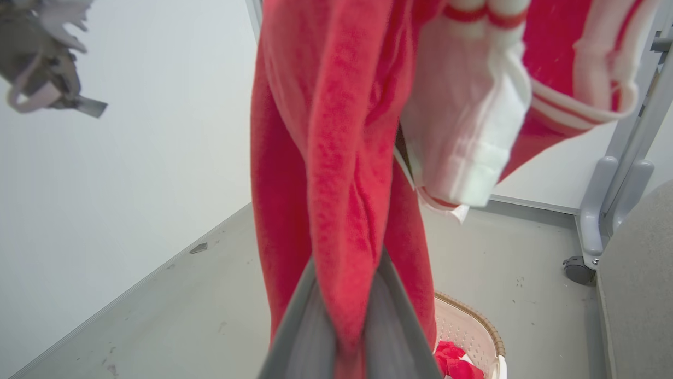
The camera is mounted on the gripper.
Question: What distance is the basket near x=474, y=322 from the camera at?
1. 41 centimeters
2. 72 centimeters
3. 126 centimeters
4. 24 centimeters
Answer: 1.

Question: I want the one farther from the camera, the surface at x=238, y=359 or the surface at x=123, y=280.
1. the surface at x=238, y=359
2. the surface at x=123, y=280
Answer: 2.

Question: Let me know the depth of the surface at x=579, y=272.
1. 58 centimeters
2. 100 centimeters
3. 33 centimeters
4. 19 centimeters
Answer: 1.

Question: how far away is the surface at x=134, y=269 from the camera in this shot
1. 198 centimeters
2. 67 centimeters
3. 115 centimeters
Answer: 2.

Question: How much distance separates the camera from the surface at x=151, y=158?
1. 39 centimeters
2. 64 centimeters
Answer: 2.

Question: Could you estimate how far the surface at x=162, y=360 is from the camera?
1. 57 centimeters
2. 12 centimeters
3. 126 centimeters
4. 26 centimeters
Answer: 1.

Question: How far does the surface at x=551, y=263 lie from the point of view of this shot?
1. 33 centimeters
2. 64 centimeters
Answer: 2.

